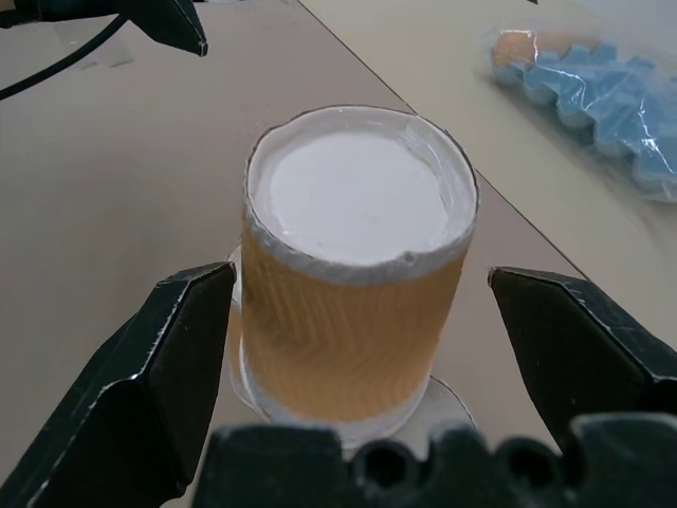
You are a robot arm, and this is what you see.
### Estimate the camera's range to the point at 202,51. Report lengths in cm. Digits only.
15.4

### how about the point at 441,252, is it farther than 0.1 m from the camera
No.

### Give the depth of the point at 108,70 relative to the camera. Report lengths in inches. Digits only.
15.9

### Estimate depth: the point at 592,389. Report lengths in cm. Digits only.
6.6

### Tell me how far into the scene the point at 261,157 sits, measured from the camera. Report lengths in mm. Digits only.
98

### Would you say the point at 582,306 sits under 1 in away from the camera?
No.

